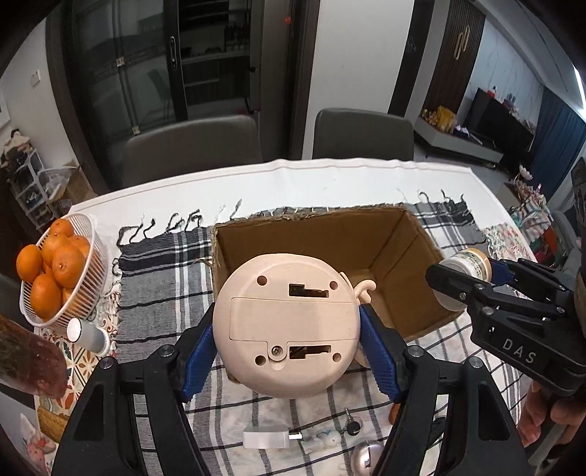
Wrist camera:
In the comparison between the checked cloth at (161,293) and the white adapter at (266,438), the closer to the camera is the white adapter.
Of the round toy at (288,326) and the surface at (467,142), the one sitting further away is the surface at (467,142).
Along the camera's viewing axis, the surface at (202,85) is 226.4 cm out.
